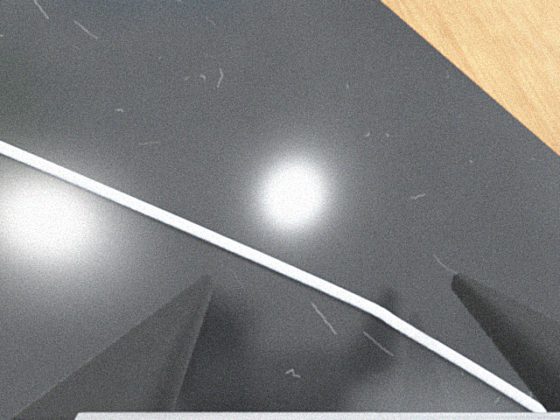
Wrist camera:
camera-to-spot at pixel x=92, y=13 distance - 6 in
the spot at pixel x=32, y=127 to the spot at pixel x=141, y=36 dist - 3 in
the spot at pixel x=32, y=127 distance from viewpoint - 5 in
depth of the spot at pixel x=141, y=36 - 6 in
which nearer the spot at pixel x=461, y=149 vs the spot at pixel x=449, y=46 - the spot at pixel x=461, y=149
